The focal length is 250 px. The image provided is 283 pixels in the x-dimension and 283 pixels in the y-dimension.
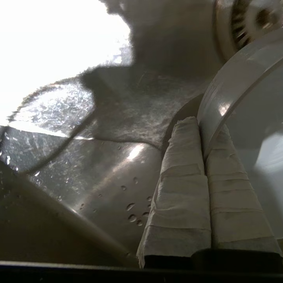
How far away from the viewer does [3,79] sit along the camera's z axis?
0.762ft

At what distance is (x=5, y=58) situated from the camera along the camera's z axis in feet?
0.74

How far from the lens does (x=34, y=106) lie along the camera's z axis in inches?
9.73

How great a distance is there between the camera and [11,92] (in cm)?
23.7

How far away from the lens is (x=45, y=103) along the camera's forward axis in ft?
0.81

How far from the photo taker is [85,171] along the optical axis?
28.3 cm
